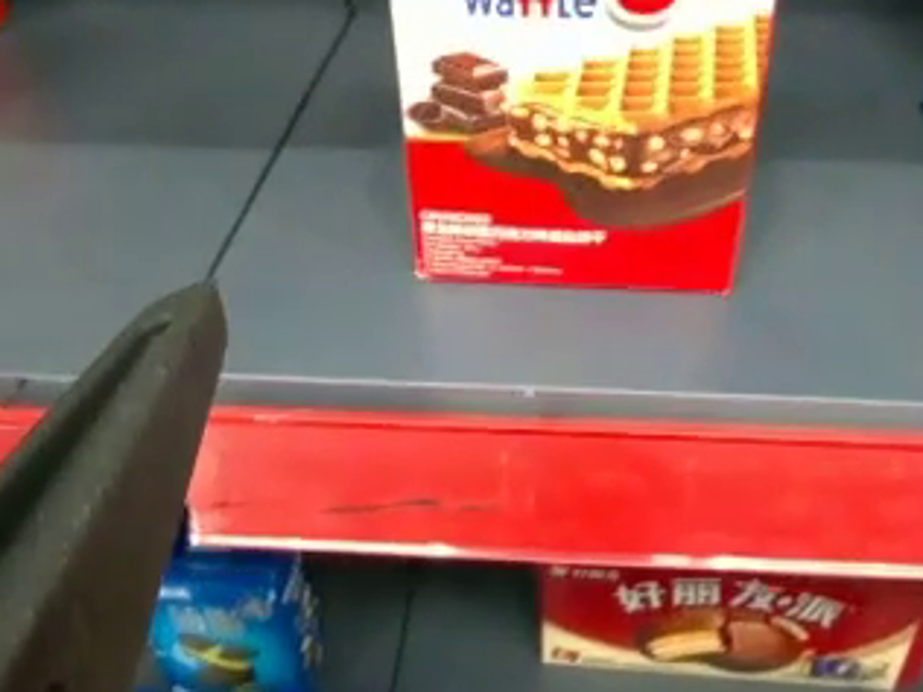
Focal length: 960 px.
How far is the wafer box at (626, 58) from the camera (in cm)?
28.0
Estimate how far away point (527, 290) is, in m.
0.33
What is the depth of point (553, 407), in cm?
28.1
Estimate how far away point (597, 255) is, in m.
0.32
